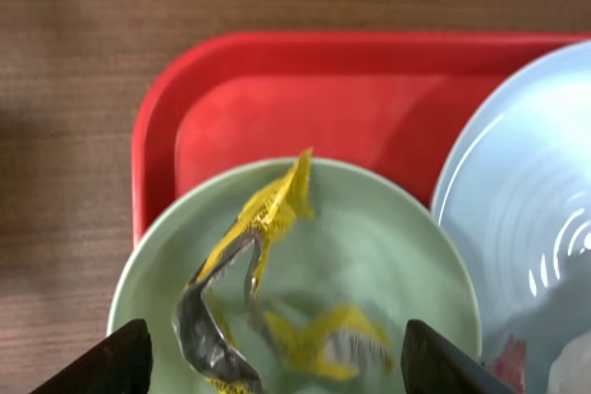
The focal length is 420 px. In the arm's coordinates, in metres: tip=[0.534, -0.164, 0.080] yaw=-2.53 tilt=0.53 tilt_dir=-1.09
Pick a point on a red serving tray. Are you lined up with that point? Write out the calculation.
Red serving tray: pixel (366, 96)
Going straight down, the gripper lands at: (263, 289)
Offset right in the image ≈ 0.045 m
Offset up in the image ≈ 0.083 m
Image right, in the arm's axes = (cos(yaw), sin(yaw)) = (cos(-2.53), sin(-2.53)) = (-0.819, -0.574)
Image up, in the arm's axes = (-sin(yaw), cos(yaw)) = (0.574, -0.819)
Move = offset right × image right + offset up × image up = 0.045 × (-0.819, -0.574) + 0.083 × (0.574, -0.819) = (0.011, -0.094) m
Goal = tip + move = (0.534, -0.164) + (0.011, -0.094) = (0.545, -0.258) m
Length of the move = √(0.011² + (-0.094)²) = 0.095 m
Lined up (within 0.02 m)? 0.095 ≥ 0.02, so no
